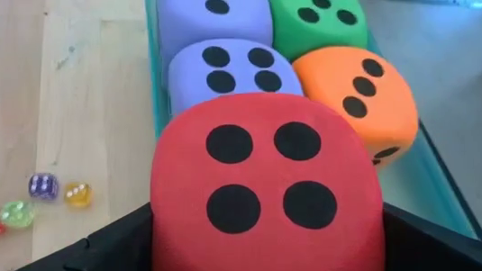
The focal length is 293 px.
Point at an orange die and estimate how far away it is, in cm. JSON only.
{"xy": [360, 85], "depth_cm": 18.8}
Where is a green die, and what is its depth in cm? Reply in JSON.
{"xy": [316, 22], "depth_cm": 20.5}
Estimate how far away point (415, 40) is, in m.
1.791
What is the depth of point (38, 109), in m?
0.220
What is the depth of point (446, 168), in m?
1.400
